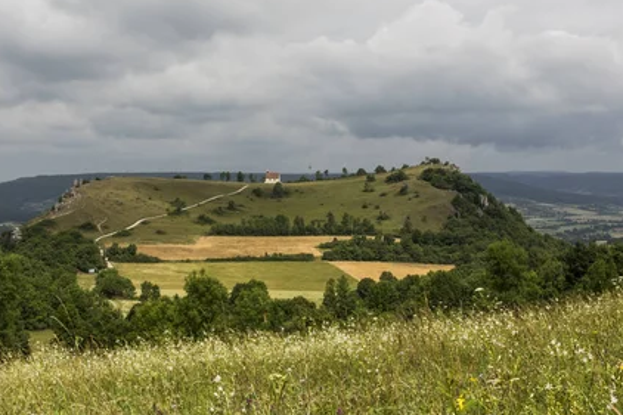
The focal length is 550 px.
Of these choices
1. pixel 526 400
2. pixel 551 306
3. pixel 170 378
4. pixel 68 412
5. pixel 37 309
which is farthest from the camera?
pixel 37 309

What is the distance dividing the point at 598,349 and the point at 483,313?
5670 mm

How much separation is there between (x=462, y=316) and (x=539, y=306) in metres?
1.69

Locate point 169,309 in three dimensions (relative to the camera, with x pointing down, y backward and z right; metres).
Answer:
(14.44, -77.44, -20.27)

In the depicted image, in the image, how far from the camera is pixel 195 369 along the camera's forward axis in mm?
7878

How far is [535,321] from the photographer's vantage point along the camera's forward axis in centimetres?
919

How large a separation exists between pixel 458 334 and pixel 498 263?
74.0 meters

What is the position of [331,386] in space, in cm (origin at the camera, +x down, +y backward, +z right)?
(202, -627, 22)

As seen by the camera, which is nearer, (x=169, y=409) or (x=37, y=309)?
(x=169, y=409)

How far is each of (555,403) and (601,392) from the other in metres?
0.71

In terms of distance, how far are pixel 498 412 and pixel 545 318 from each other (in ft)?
18.6

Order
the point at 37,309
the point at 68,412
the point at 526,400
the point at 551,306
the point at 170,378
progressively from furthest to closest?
1. the point at 37,309
2. the point at 551,306
3. the point at 170,378
4. the point at 68,412
5. the point at 526,400

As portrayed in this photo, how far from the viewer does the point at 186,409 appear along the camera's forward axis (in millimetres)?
5795

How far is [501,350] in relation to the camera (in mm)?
7223

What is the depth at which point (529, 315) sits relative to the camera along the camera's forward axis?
10107 mm

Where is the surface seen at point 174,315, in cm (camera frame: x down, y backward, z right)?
(1484, -7526, -1887)

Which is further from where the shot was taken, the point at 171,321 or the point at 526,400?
the point at 171,321

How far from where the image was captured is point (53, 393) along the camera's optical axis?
23.9 feet

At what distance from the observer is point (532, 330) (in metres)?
8.12

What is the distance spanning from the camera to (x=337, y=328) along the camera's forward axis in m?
11.1

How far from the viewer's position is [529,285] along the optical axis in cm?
7844

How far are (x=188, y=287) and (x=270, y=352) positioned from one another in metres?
70.6

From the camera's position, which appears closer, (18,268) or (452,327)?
(452,327)
